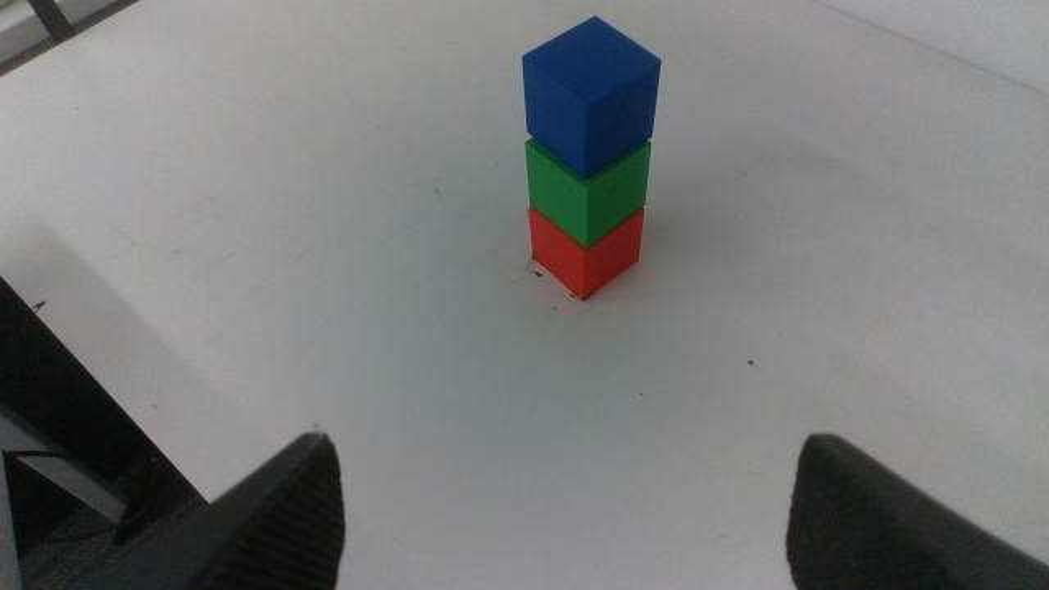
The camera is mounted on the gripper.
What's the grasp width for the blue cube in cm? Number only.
7.5
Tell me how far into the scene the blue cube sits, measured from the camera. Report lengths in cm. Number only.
35.5
